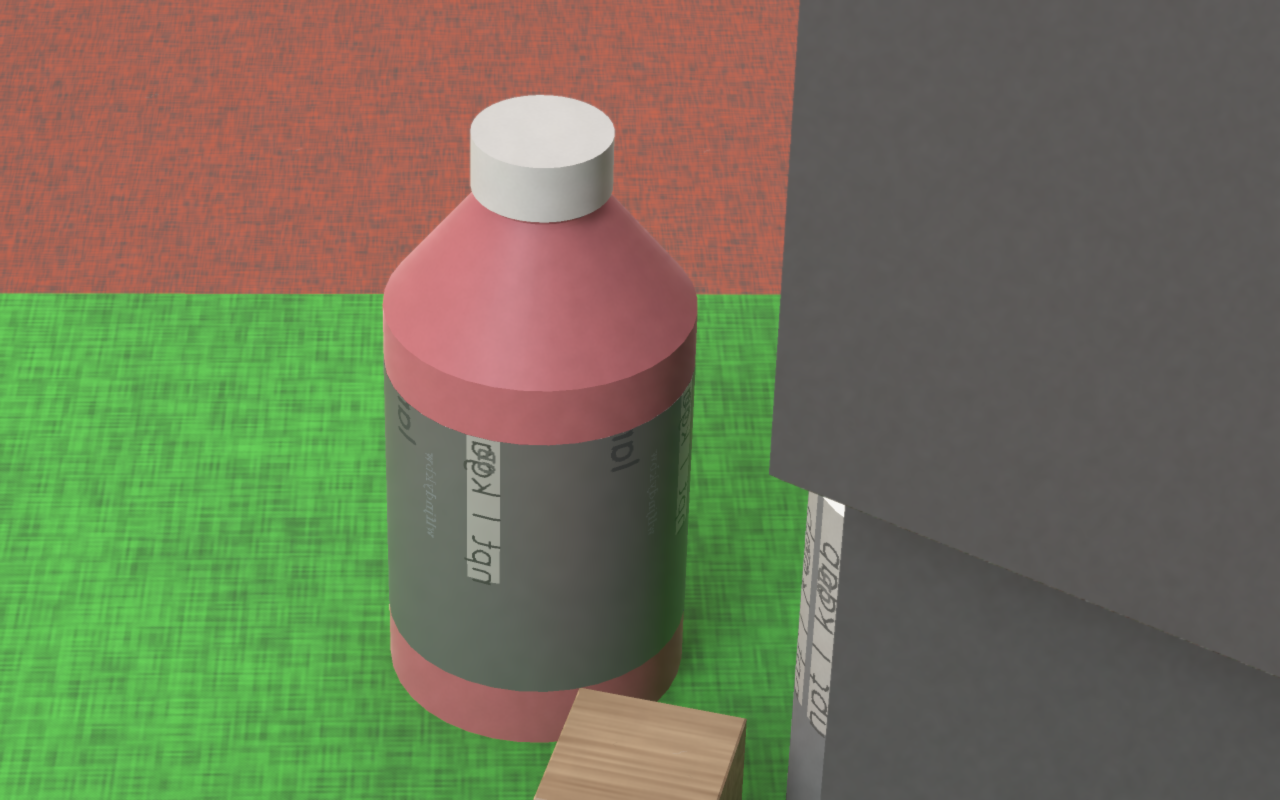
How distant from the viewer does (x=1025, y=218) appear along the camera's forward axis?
36.9 centimetres

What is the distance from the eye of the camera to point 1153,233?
14.16 inches

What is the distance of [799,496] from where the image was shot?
77.5 centimetres

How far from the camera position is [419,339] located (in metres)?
0.651

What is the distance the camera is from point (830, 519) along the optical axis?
0.601 metres

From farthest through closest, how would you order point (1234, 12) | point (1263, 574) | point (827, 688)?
point (827, 688) > point (1263, 574) > point (1234, 12)

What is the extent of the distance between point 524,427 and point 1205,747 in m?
0.248

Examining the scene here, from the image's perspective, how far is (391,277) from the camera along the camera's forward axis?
67.4cm

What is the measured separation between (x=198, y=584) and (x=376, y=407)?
0.083 meters

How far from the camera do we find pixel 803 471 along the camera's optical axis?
0.409 metres

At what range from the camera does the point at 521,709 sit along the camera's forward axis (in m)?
0.692

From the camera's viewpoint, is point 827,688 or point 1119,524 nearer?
point 1119,524

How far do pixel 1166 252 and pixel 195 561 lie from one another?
16.76 inches

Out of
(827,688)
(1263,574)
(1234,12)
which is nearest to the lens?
(1234,12)

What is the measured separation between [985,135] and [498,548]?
315 millimetres

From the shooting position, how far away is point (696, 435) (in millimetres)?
795

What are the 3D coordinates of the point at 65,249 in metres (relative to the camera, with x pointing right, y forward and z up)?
(-0.433, 2.339, 0.113)

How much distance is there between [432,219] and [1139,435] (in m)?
2.031

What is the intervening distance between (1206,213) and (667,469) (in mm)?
325

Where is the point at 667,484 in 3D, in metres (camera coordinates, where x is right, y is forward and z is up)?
(0.006, 0.675, -0.018)

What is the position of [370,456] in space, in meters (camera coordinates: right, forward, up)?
(-0.068, 0.784, -0.014)

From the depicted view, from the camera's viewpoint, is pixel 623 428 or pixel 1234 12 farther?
pixel 623 428

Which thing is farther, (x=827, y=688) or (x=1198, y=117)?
(x=827, y=688)
